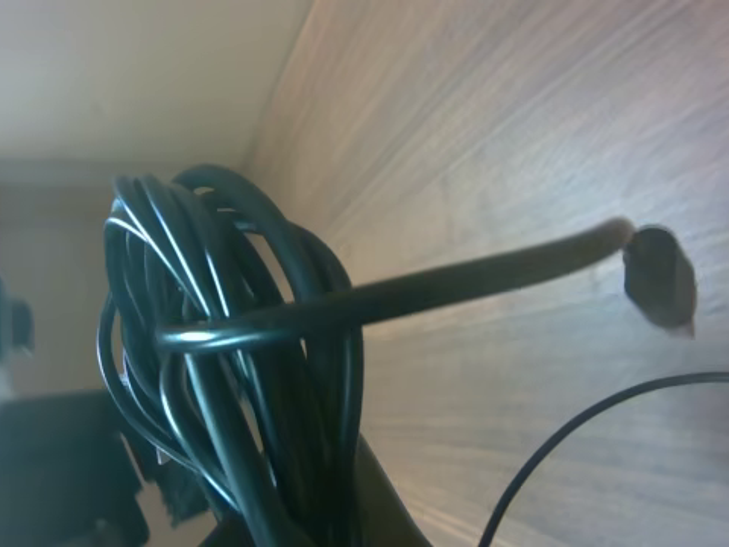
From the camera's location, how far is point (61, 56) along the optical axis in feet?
1.883

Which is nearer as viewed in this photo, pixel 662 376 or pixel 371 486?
pixel 371 486

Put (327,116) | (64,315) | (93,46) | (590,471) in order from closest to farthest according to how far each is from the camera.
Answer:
(590,471) < (327,116) < (93,46) < (64,315)

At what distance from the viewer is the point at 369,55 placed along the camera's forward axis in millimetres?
434

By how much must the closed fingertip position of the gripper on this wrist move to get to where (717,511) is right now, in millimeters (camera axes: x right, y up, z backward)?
(142, -56, -104)

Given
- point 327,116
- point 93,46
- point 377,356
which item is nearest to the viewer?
point 377,356

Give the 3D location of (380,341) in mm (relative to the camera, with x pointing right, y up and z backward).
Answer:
(13, -60, -441)

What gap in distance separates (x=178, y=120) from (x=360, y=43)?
41.6 centimetres

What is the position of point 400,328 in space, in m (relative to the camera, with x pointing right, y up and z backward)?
(0.028, -0.045, -0.409)

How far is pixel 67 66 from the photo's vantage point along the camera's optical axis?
59.0cm

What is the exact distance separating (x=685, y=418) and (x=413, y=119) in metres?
0.259

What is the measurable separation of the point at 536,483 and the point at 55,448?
0.242m

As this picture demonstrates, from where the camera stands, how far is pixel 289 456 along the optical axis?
76 mm

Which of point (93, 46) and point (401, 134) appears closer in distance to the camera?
point (401, 134)

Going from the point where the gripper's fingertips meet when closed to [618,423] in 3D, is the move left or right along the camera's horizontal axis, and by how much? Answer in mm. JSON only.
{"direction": "right", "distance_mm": 124}

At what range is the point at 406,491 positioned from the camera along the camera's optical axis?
1.349 ft

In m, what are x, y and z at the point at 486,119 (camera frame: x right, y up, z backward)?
(0.073, 0.093, -0.304)

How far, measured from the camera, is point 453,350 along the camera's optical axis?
0.345 m

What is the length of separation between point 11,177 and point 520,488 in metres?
0.894

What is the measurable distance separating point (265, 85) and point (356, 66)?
0.284 meters

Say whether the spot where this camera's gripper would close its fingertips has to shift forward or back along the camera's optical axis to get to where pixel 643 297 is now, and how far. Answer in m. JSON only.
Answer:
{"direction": "forward", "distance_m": 0.126}

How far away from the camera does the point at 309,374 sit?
3.25 inches

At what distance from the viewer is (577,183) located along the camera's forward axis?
24.7 centimetres

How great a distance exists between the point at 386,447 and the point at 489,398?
0.526 ft

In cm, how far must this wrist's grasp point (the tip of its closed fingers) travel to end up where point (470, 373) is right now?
24.9

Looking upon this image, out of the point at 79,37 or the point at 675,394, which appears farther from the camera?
the point at 79,37

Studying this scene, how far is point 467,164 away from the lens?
12.70 inches
